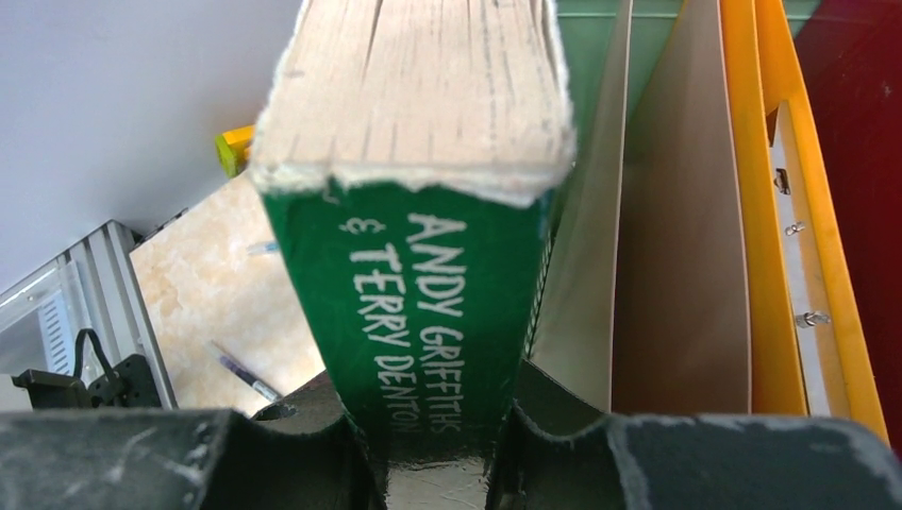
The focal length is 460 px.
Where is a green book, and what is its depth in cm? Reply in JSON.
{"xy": [412, 159], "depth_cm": 4.6}
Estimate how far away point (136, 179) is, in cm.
59.1
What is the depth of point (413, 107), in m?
0.050
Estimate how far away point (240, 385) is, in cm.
48.1
